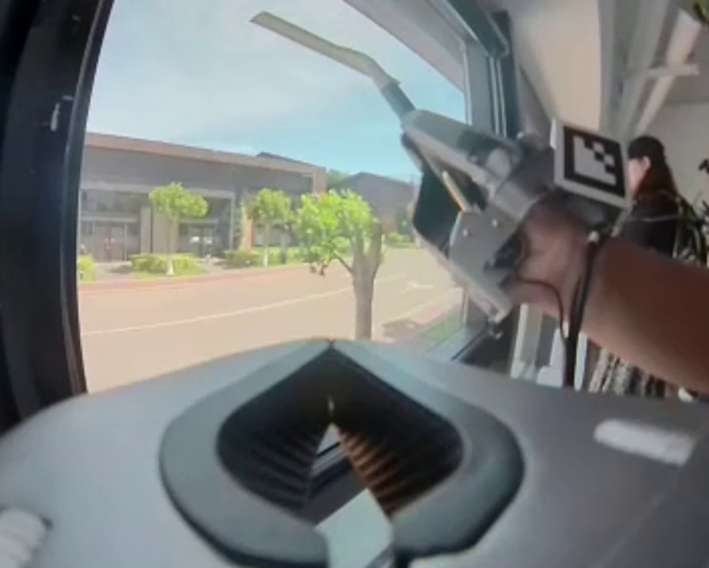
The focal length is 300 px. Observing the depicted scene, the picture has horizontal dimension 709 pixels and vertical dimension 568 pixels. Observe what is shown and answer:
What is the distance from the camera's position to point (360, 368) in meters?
0.097

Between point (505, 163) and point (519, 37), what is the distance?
3.080ft

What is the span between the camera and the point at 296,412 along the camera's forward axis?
0.313 feet

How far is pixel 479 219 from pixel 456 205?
5.6 cm

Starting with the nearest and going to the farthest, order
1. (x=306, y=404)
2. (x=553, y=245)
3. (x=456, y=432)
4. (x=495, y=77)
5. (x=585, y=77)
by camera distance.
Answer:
(x=456, y=432), (x=306, y=404), (x=553, y=245), (x=495, y=77), (x=585, y=77)

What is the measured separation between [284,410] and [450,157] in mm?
228

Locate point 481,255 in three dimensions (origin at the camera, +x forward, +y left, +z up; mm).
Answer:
(222, -94, 18)

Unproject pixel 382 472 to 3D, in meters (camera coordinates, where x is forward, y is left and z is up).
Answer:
(0.100, -0.010, -0.063)

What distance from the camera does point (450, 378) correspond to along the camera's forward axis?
9.1cm

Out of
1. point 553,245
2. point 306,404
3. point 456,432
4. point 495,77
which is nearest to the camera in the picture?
point 456,432

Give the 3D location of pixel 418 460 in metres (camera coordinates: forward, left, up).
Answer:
(0.084, -0.018, -0.050)

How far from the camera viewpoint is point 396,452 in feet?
0.301

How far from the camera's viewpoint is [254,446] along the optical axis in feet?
0.256

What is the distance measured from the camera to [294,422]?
9.5 cm

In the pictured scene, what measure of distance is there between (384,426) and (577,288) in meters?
0.184

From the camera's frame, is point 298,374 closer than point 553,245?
Yes

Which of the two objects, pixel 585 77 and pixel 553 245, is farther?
pixel 585 77

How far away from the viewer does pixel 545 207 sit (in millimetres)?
196

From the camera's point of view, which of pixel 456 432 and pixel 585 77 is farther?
pixel 585 77

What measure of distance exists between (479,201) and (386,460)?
205mm

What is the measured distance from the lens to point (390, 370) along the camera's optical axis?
0.311ft

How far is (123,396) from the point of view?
6.8 cm

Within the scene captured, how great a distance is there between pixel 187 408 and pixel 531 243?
0.225m
